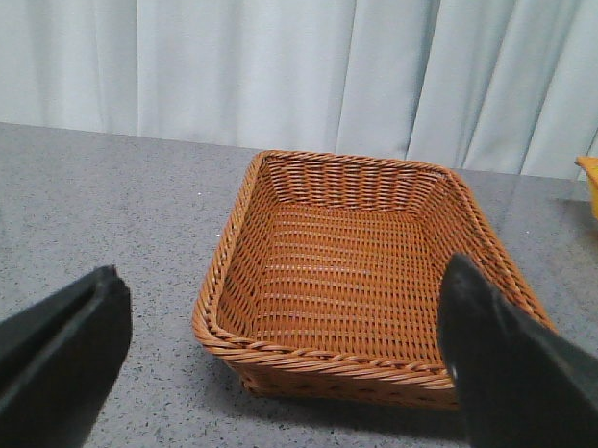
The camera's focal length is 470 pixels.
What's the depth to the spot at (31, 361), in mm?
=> 72 mm
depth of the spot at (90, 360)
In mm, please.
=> 86 mm
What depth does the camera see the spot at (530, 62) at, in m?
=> 0.685 m
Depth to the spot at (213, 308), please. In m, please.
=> 0.311 m
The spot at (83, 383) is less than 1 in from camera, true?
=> nope
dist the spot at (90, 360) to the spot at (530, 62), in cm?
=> 75.3 cm
